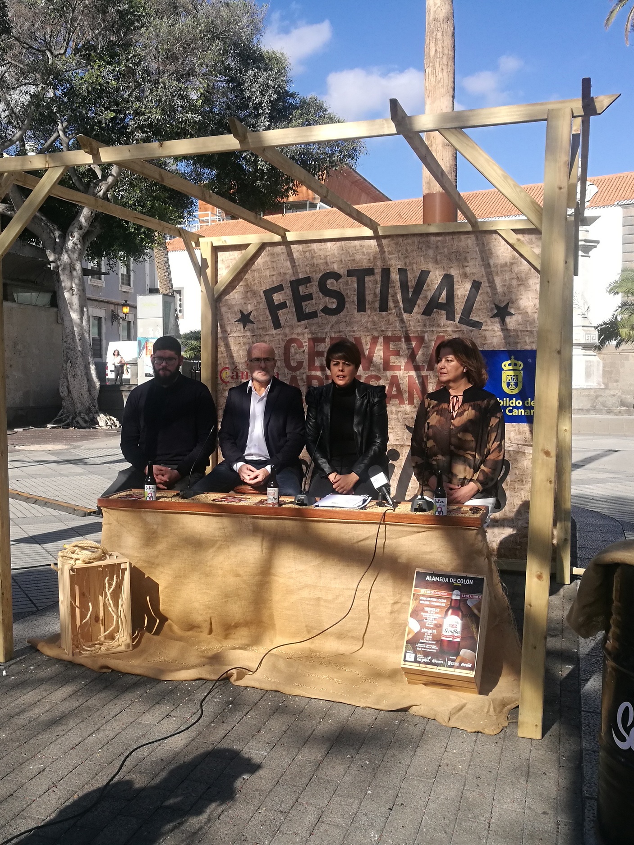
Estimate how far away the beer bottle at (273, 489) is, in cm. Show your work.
Edge pixels: (272, 475), (272, 506)
Physical size across the line of sight ≈ 17.3 cm
Size in the image = 506 − 475 = 31 px
Focal length ≈ 830 px
Distance from the camera = focal length × physical size ÷ size in the image = 830 × 17.3 ÷ 31 = 463.2 cm
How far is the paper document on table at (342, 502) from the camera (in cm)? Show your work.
Edge pixels: (315, 501), (368, 503)
Physical size across the line of sight ≈ 30.2 cm
Size in the image = √((368 − 315)² + (503 − 501)²) = 53 px
Distance from the camera = focal length × physical size ÷ size in the image = 830 × 30.2 ÷ 53 = 472.9 cm
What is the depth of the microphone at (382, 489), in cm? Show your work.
Edge pixels: (373, 465), (393, 508)
Physical size across the line of sight ≈ 28.0 cm
Size in the image = √((393 − 373)² + (508 − 465)²) = 47 px
Distance from the camera = focal length × physical size ÷ size in the image = 830 × 28.0 ÷ 47 = 494.5 cm
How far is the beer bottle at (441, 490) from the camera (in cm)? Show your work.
Edge pixels: (440, 472), (440, 515)
Physical size across the line of sight ≈ 22.8 cm
Size in the image = 515 − 472 = 43 px
Distance from the camera = focal length × physical size ÷ size in the image = 830 × 22.8 ÷ 43 = 440.1 cm
